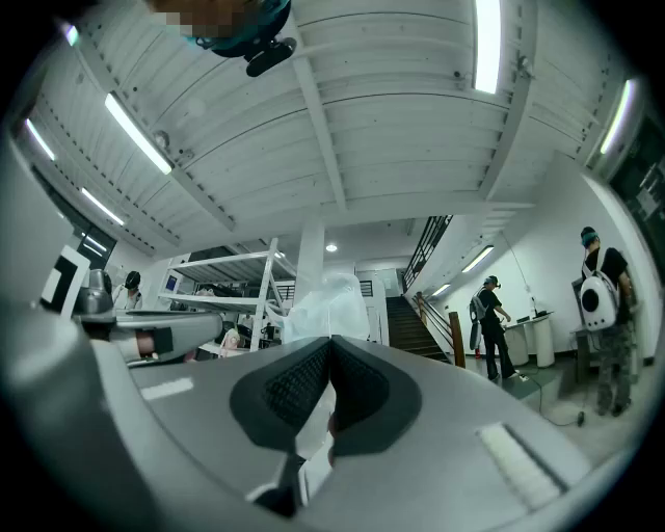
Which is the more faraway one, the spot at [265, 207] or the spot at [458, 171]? the spot at [265, 207]
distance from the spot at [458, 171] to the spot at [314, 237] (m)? approx. 2.00 m
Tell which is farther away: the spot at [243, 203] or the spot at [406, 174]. the spot at [243, 203]
